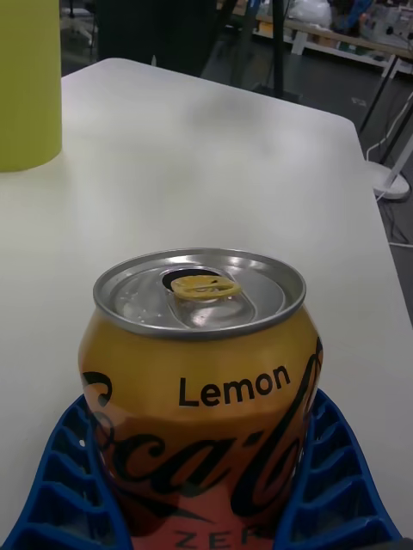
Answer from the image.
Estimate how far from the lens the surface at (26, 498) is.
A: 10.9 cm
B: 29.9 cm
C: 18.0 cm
C

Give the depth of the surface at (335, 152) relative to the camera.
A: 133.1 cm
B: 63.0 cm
B

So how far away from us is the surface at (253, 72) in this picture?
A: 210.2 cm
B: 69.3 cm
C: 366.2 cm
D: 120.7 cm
C

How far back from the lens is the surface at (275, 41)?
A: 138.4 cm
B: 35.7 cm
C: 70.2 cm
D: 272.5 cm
A

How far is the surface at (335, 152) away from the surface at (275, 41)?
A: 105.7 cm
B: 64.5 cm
A

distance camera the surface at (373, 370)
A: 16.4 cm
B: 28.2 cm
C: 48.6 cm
B

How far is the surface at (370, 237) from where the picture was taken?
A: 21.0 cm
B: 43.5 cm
B

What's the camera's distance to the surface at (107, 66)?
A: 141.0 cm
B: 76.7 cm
B

